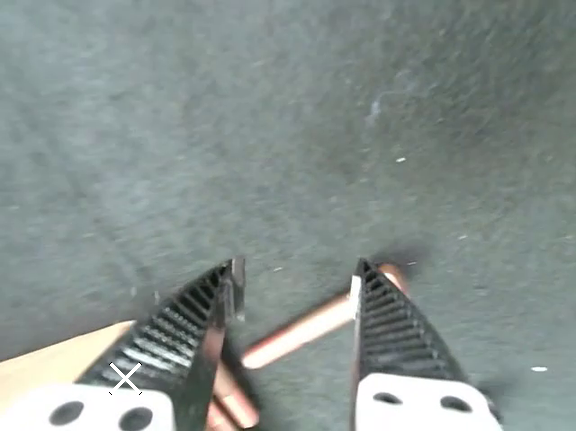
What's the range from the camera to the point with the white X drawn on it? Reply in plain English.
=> It's 8 cm away.
